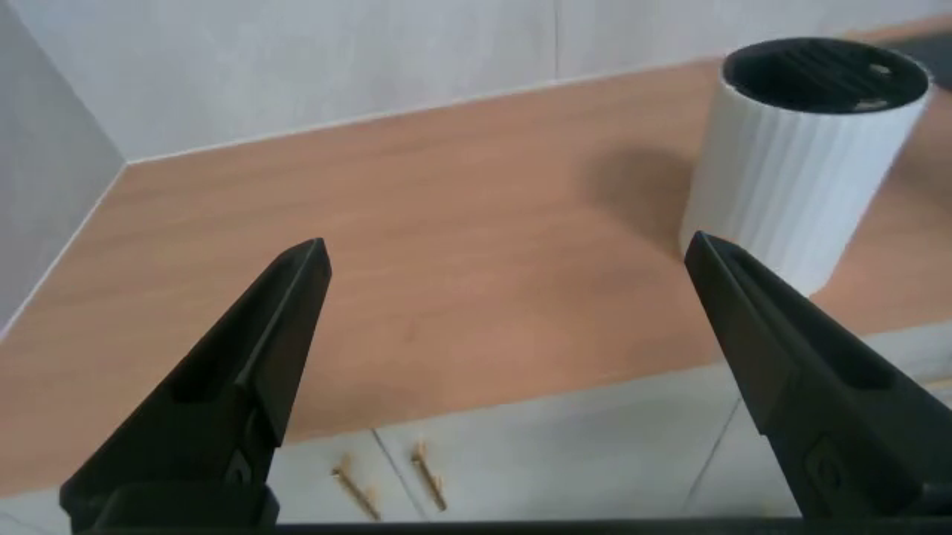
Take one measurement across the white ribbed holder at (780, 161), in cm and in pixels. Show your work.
True size ≈ 13.4 cm
Endpoints: (705, 135), (874, 194)
Size in pixels = √((874 − 705)² + (194 − 135)²) = 179 px
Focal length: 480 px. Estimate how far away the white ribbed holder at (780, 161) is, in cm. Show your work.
Distance from the camera = focal length × true size / size in pixels = 480 × 13.4 / 179 = 35.9 cm
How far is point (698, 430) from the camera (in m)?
0.582
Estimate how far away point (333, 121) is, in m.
0.834
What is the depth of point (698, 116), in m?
0.700
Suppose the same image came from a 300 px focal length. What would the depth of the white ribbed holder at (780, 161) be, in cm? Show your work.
Distance from the camera = focal length × true size / size in pixels = 300 × 13.4 / 179 = 22.5 cm
